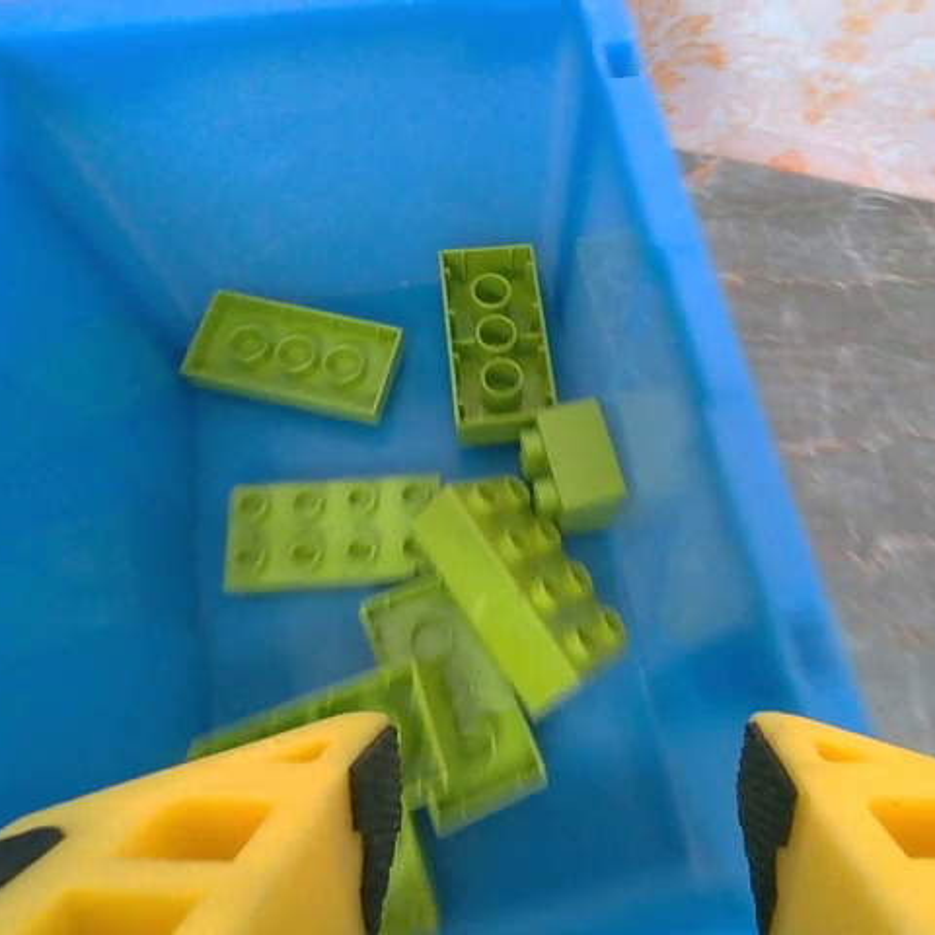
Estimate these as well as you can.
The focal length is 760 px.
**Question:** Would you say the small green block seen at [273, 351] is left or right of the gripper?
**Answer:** The small green block seen at [273, 351]? left.

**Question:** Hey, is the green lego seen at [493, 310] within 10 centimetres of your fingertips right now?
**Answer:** no

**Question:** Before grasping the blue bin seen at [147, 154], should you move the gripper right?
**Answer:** no

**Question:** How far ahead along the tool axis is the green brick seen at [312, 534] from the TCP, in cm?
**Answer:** Still 12.6 centimetres.

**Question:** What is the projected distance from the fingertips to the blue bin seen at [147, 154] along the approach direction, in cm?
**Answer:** 14.2 centimetres in the pointing direction.

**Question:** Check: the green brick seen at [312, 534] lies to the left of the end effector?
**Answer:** yes

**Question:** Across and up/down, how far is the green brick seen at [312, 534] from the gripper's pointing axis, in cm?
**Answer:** Move 7.7 centimetres to the left and 4.7 centimetres down.

